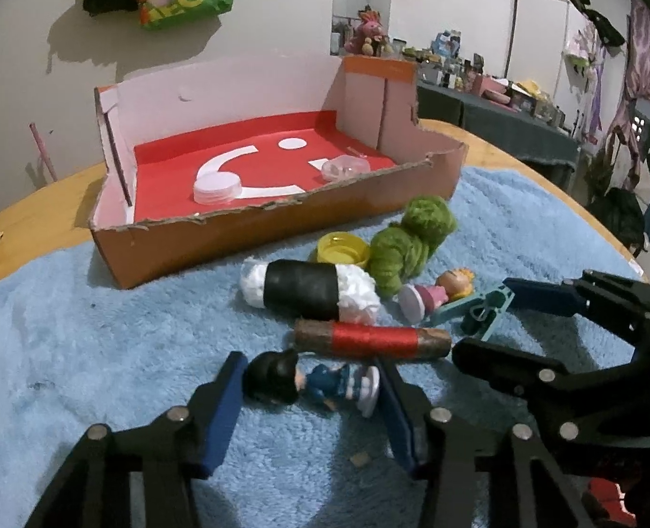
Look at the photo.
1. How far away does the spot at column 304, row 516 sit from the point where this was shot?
7.3 centimeters
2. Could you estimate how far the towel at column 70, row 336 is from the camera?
11.2 centimeters
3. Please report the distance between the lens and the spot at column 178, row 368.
11.2 centimeters
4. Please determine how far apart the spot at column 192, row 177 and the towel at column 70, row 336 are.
18.3 centimeters
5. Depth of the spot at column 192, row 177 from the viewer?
24.8 centimeters
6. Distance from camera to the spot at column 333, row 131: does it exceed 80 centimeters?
No
